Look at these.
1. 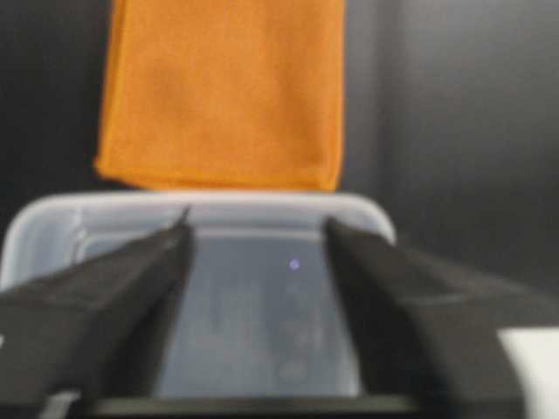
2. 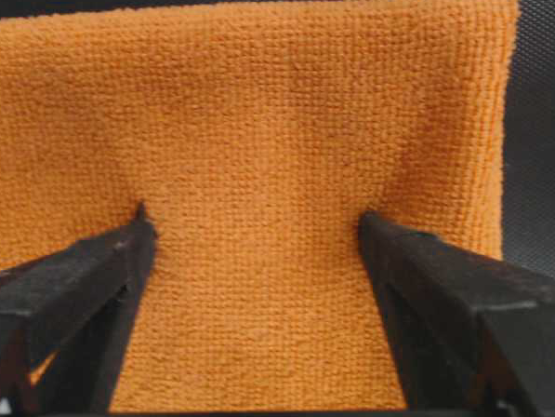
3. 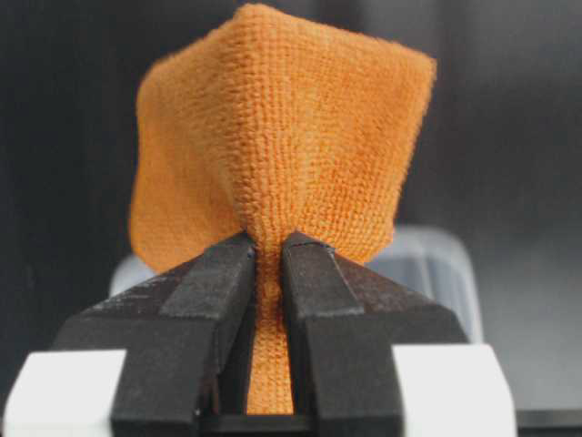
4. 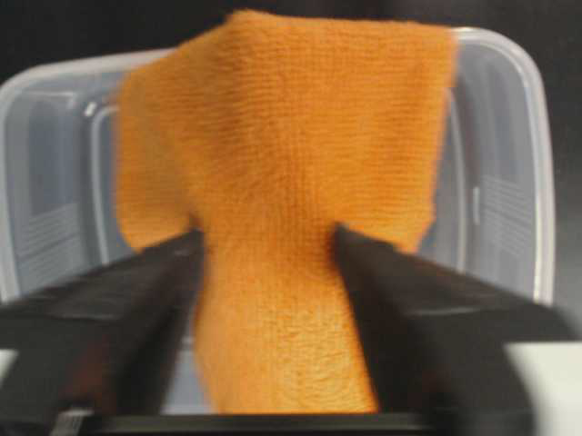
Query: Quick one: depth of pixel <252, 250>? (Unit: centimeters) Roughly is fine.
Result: Approx. 16 cm
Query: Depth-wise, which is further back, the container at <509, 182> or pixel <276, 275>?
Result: The container at <509, 182>
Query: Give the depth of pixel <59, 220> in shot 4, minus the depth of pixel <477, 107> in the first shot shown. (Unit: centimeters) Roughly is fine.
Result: -10 cm
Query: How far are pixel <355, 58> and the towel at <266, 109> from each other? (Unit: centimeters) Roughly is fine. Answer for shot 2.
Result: Approx. 3 cm
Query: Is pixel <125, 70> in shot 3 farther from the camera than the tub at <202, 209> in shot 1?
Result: Yes
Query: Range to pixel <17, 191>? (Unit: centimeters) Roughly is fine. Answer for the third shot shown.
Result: Approx. 40 cm
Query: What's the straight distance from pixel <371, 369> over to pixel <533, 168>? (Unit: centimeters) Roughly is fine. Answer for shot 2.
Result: Approx. 7 cm
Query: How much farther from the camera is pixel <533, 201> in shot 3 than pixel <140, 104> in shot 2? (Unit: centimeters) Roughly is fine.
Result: 22 cm
